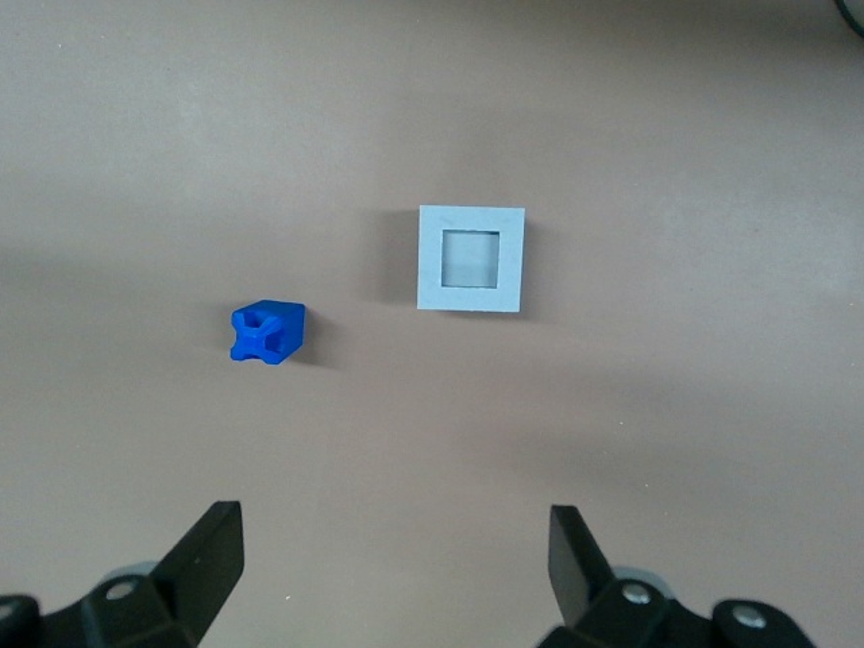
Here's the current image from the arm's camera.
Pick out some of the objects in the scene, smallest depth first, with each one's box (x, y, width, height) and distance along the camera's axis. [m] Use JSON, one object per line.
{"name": "blue plastic block", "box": [231, 300, 74, 64], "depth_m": 0.457}
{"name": "light blue square box", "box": [417, 205, 108, 107], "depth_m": 0.473}

